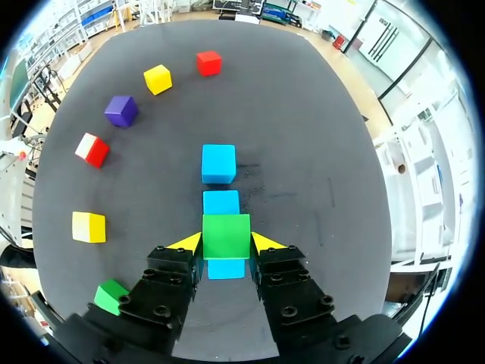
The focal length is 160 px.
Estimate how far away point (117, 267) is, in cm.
12.1
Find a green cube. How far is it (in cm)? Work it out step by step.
Location: (226, 235)
Edges: (202, 236), (250, 236)
Apparent span = 250 − 202 = 48 px
True span ≈ 2.8 cm
Depth = focal length × true span / apparent span = 160 × 2.8 / 48 = 9.3 cm
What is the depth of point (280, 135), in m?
0.197
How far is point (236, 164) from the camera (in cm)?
17.6
